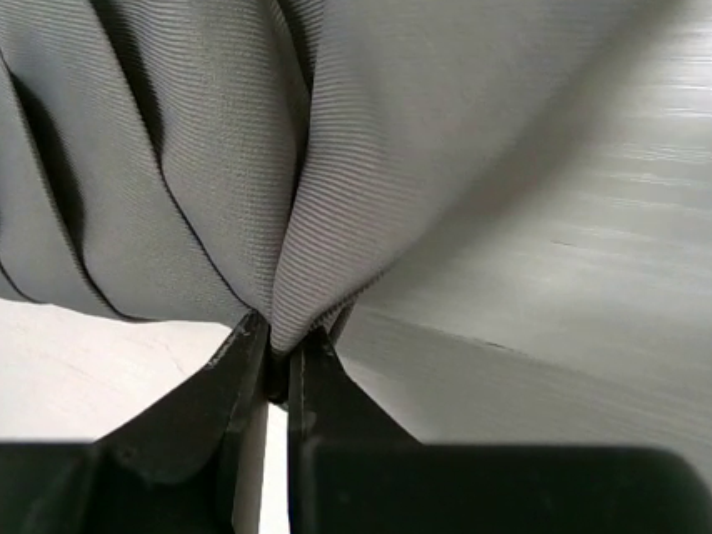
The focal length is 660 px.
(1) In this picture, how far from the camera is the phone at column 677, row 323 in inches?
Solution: I'd need a view that shows the phone, and this one doesn't.
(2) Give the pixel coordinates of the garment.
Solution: column 110, row 72
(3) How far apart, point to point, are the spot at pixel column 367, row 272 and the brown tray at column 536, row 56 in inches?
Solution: I can't spot any brown tray.
